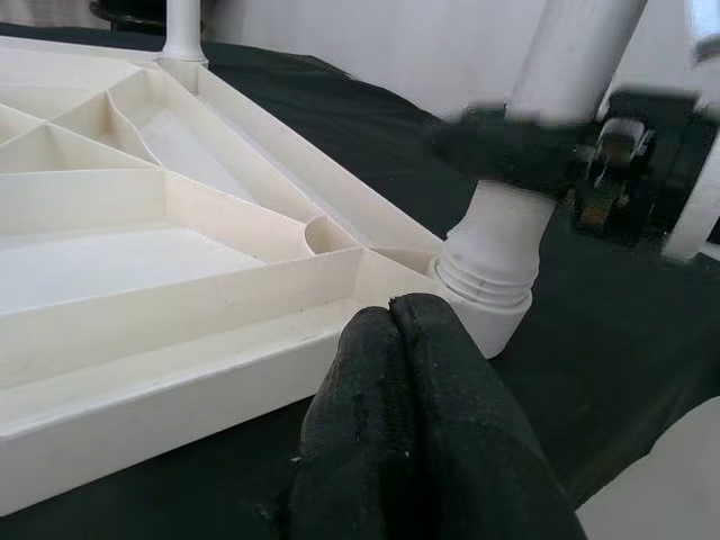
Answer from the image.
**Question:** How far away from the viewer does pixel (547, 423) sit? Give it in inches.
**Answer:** Roughly 8.4 in from the viewpoint.

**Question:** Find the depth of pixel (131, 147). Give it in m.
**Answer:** Its depth is about 0.327 m.

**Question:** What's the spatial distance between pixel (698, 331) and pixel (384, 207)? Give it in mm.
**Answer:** My estimate is 250 mm.

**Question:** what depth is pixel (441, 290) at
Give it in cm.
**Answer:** 22.4 cm from the camera.

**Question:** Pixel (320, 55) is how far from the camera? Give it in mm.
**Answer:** Its depth is about 892 mm.

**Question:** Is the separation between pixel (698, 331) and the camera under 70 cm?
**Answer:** yes

